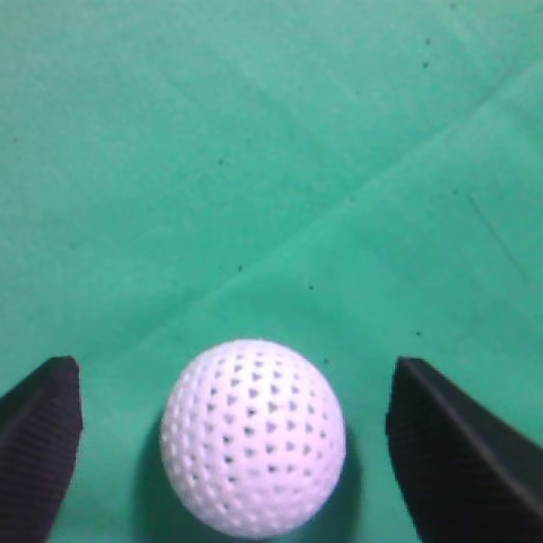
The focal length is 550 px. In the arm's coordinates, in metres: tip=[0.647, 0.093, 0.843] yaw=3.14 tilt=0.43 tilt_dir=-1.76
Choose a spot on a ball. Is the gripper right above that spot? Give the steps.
Ball: at (252, 438)
Where the gripper would land: (240, 399)
Error right in the image ≈ 0.001 m
Error up in the image ≈ -0.003 m
Image right, in the arm's axes = (cos(yaw), sin(yaw)) = (cos(3.14), sin(3.14)) = (-1.000, 0.002)
Image up, in the arm's axes = (-sin(yaw), cos(yaw)) = (-0.002, -1.000)
Move = error right * image right + error up * image up = 0.001 * (-1.000, 0.002) + (-0.003) * (-0.002, -1.000) = (-0.001, 0.003) m
Goal = tip + move = (0.647, 0.093) + (-0.001, 0.003) = (0.646, 0.096) m
Distance to move = sqrt((-0.001)^2 + 0.003^2) = 0.003 m
Lined up (within 0.02 m)? 0.003 < 0.02, so yes
